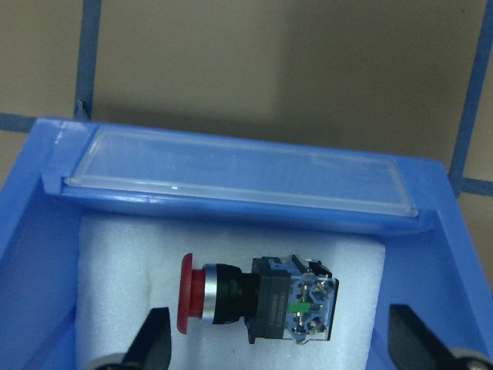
**Distance, please: fingertips to the red button near (257, 297).
A) 32 mm
B) 21 mm**
B) 21 mm

